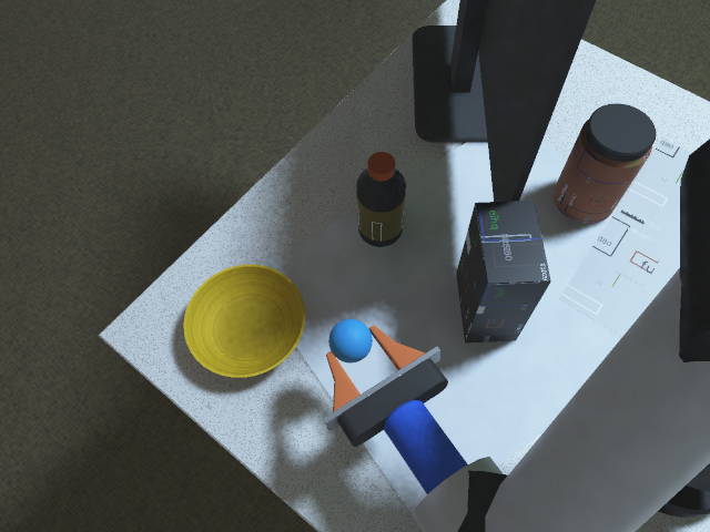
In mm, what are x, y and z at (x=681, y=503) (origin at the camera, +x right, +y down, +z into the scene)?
(319, 232, 599)

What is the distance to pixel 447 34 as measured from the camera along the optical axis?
928 millimetres

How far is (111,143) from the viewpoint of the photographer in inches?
80.28

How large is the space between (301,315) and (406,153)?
285 millimetres

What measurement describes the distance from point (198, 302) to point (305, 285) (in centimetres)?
13.0

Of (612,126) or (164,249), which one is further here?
(164,249)

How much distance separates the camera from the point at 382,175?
66.2cm

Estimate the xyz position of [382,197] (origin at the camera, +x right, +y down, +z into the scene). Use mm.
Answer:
(30, -76, 685)

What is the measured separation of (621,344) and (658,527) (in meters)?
0.361

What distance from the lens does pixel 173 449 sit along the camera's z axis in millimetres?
1578

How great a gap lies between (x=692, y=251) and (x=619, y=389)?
91 mm

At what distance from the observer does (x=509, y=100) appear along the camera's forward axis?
0.624 m

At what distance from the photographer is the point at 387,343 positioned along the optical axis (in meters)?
0.588

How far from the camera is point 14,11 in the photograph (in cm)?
234.3

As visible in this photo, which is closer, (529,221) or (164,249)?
(529,221)

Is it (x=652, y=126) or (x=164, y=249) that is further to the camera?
(x=164, y=249)

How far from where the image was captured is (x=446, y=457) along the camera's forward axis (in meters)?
0.506

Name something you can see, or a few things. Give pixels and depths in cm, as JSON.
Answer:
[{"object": "bowl", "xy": [244, 320], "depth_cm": 73.1}, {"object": "jar", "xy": [604, 162], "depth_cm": 67.3}, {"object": "ball", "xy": [350, 340], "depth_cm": 57.8}, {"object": "box", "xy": [500, 270], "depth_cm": 57.7}]
